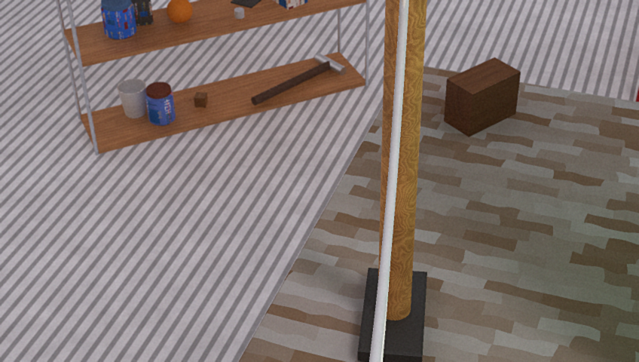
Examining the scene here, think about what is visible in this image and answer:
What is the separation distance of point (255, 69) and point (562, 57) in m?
0.918

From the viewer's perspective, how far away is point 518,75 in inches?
43.07

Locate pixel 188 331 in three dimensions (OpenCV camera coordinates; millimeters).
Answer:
(-280, 320, 2147)

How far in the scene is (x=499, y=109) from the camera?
1104 millimetres

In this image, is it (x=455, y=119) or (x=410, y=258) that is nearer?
(x=410, y=258)

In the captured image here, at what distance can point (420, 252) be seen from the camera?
3.106 ft

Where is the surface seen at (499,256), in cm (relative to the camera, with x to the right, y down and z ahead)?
(16.8, 7.1, 94.0)

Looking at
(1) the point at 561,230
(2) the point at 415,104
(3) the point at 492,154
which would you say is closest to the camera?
(2) the point at 415,104

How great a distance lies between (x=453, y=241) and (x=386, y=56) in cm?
29.9

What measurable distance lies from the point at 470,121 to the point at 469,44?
2.054 m

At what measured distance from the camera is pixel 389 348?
831 mm

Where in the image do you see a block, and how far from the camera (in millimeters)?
(481, 96), 1071 millimeters

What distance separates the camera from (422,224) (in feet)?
3.211

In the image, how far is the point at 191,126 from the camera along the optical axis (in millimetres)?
2736

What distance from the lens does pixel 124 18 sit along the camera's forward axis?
100.17 inches

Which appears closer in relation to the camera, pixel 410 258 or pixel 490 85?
pixel 410 258

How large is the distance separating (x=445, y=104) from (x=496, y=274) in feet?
0.818

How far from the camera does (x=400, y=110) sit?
0.649 meters
